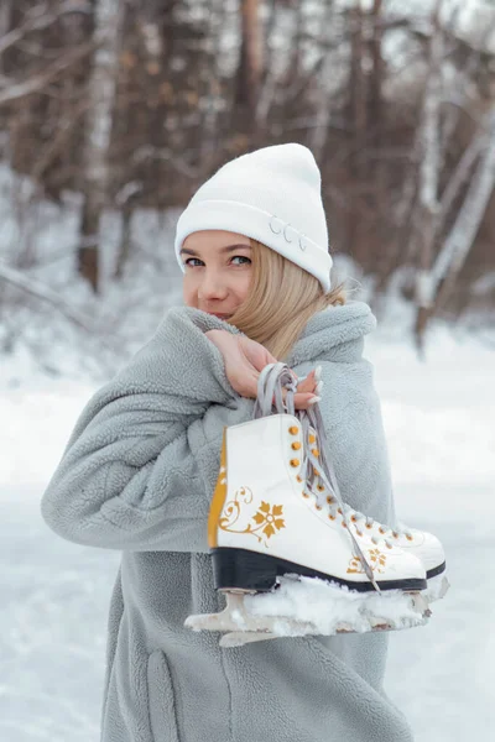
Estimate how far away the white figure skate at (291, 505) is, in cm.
109.0
